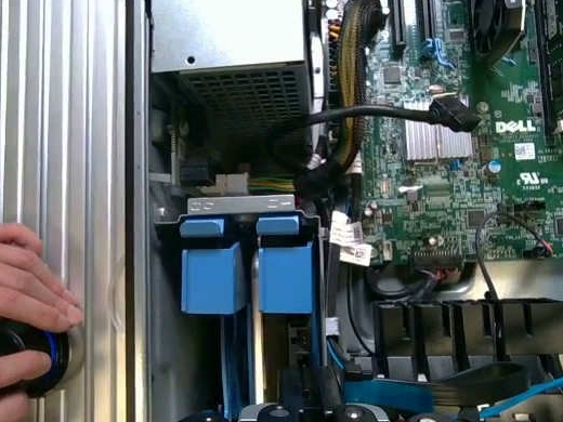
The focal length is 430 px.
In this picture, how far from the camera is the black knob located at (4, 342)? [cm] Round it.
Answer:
29 cm.
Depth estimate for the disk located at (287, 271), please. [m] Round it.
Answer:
0.17 m.
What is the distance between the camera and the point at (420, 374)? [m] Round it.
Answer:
0.22 m.
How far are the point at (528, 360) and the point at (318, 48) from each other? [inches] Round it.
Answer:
9 in.
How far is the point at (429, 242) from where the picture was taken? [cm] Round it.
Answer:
30 cm.
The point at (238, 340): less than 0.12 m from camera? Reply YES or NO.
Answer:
NO.
